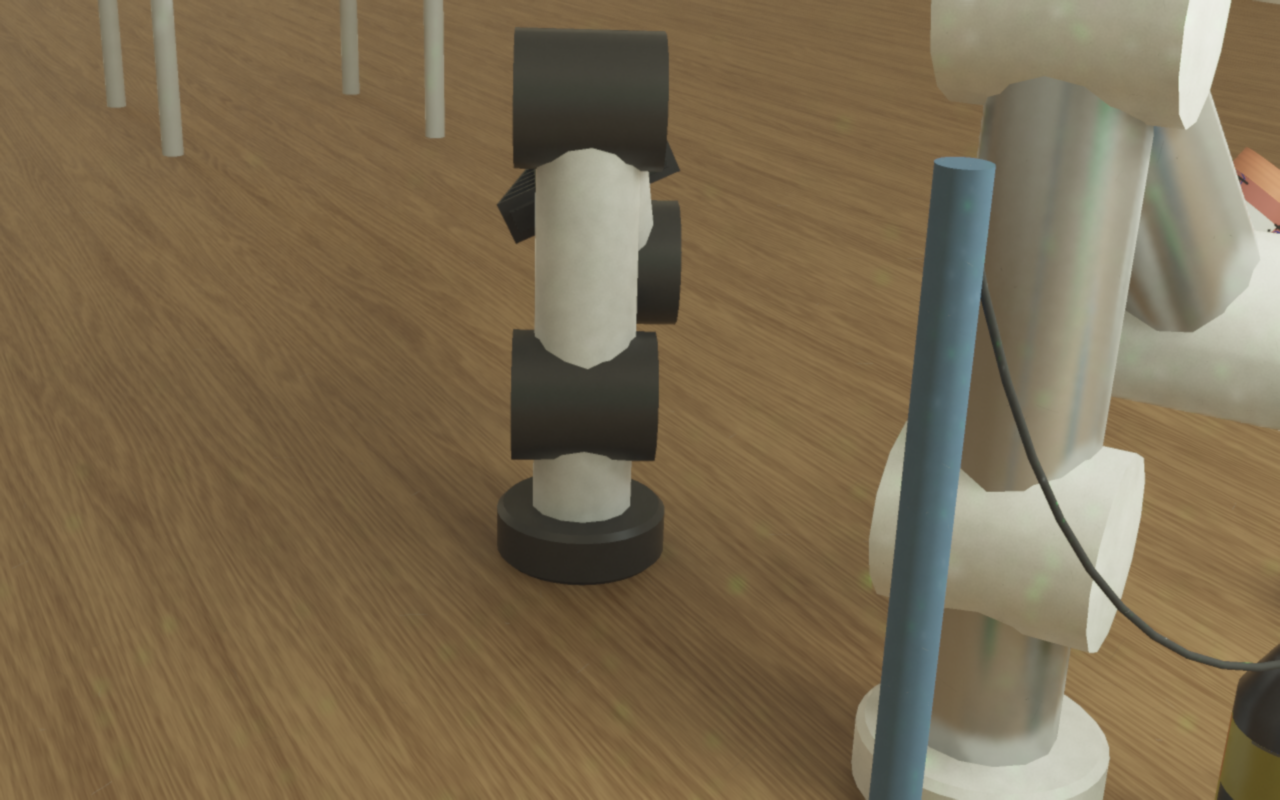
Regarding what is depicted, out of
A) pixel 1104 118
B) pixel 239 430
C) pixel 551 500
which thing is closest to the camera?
pixel 1104 118

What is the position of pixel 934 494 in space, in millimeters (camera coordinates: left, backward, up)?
(-91, -478, -29)

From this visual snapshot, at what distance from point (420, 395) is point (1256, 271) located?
72.5cm

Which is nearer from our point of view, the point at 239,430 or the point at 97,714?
the point at 97,714

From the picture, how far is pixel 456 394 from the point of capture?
1285 millimetres

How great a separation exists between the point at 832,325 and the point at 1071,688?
0.660 metres

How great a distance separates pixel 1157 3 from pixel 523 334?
470 millimetres

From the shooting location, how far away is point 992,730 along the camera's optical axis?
73.6cm

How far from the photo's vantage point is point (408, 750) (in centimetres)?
80.1

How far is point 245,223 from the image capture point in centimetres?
177.5

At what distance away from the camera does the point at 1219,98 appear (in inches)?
111.66

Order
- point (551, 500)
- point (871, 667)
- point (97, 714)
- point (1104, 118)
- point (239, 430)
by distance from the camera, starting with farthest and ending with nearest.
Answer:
point (239, 430), point (551, 500), point (871, 667), point (97, 714), point (1104, 118)

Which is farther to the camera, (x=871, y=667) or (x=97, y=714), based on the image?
(x=871, y=667)

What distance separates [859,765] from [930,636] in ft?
0.971

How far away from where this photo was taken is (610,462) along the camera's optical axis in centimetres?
97.4

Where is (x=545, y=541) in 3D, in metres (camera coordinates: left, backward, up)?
(0.059, -0.966, -0.088)

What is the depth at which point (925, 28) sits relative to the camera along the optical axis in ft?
11.956

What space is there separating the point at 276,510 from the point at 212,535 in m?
0.053

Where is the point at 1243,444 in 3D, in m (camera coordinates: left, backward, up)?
(-0.484, -1.239, -0.036)

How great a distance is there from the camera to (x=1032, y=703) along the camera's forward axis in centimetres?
73.3

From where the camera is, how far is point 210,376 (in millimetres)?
1305

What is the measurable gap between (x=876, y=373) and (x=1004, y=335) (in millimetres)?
692
